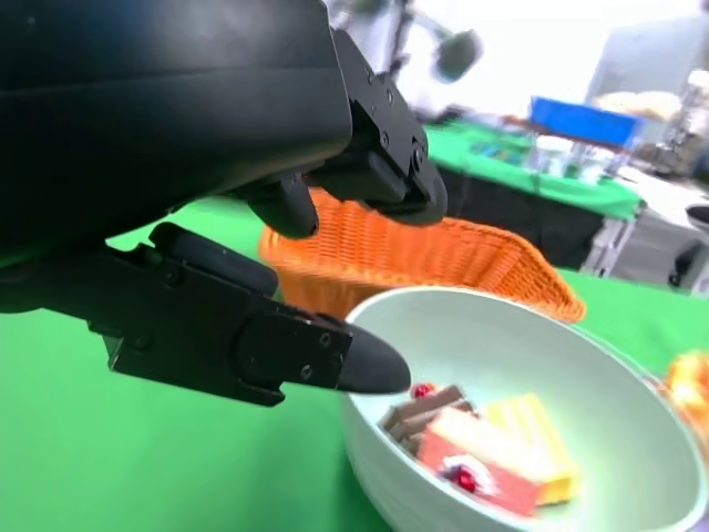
For this photo, is point <176, 494> or point <564, 142> closer to the camera? Answer: point <176, 494>
camera to point <368, 474> distance pls Answer: 0.216 m
So is point <648, 37> further from the camera than 3 m, would you say? Yes or no? Answer: no
